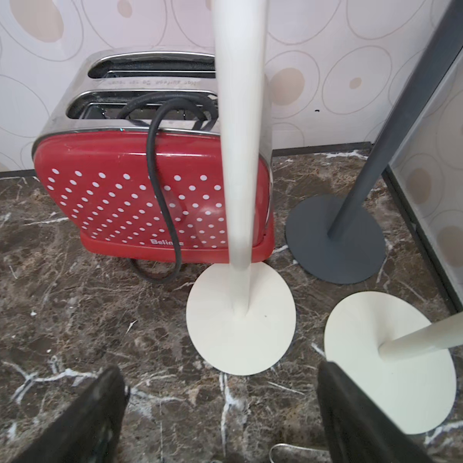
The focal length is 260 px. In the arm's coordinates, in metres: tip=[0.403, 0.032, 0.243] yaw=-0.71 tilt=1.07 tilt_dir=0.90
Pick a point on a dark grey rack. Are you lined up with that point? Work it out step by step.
Dark grey rack: pixel (332, 248)
Going straight down, the gripper lands at: (232, 406)
Gap right in the picture ≈ 0.145 m
Gap up in the picture ≈ 0.178 m
Picture right, in the arm's axes = (cos(yaw), sin(yaw)) = (cos(-0.71), sin(-0.71)) = (0.758, -0.652)
Picture up, in the arm's axes = (-sin(yaw), cos(yaw)) = (0.652, 0.758)
Move = gap right × picture right + gap up × picture up = 0.145 × (0.758, -0.652) + 0.178 × (0.652, 0.758) = (0.226, 0.040) m
New position = tip + move = (0.403, 0.032) + (0.226, 0.040) = (0.629, 0.072) m
Distance to move = √(0.226² + 0.040²) = 0.230 m
Lined up (within 0.02 m)? 0.230 ≥ 0.02, so no
